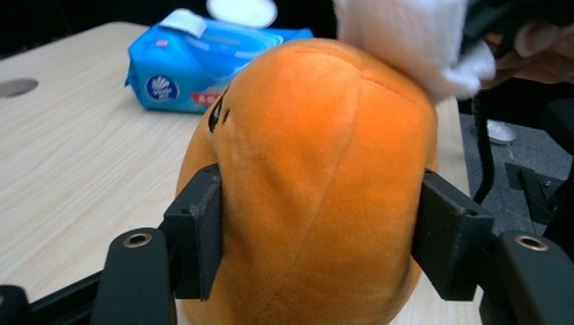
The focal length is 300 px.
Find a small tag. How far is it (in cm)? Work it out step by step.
Location: (182, 20)
Opposite edges: (170, 16), (205, 28)
Size in pixels = √((205 − 170)² + (28 − 16)²) = 37 px
Physical size ≈ 3.9 cm
Depth = focal length × physical size ÷ size in pixels = 300 × 3.9 ÷ 37 = 31.6 cm
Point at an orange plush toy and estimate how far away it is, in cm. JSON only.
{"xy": [316, 132], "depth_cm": 7.4}
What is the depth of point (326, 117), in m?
0.074
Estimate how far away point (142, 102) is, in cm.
31.5
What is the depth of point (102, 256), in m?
0.197
